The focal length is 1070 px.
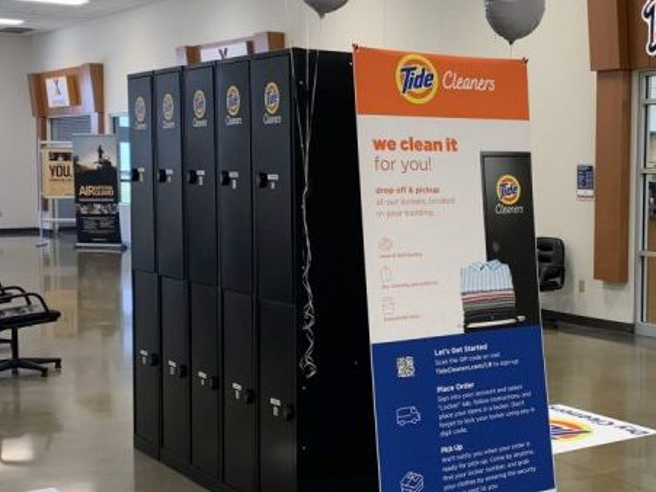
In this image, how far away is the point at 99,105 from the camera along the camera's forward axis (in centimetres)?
2013

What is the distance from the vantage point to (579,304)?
10.3m

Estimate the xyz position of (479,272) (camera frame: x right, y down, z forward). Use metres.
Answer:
(0.61, 0.11, 4.30)

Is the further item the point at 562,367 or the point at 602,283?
the point at 602,283

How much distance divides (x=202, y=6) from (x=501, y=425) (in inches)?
531

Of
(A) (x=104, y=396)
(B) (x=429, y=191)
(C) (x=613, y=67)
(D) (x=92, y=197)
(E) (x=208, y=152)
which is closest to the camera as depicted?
(B) (x=429, y=191)

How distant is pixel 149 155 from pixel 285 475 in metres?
2.04

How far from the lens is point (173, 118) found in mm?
5444

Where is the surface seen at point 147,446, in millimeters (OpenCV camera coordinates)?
(-948, 1068, 5842)

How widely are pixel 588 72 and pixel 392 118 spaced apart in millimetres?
6253

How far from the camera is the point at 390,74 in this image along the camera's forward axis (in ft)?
13.7

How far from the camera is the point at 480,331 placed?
4.30 metres

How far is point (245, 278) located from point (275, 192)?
48 cm

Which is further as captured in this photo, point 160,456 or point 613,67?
point 613,67

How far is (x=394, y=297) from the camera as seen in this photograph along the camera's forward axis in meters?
4.12

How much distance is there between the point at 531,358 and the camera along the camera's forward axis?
440 cm

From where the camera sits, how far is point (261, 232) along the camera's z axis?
462 centimetres

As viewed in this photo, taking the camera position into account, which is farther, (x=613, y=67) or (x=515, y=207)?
(x=613, y=67)

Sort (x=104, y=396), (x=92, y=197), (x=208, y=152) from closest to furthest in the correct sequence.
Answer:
(x=208, y=152)
(x=104, y=396)
(x=92, y=197)

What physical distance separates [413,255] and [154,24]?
14.9 m

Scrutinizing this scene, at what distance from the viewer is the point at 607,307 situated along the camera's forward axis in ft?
32.6

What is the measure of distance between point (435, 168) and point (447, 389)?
883 millimetres

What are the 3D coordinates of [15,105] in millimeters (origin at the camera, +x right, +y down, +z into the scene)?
(-6459, -2919, 23621)
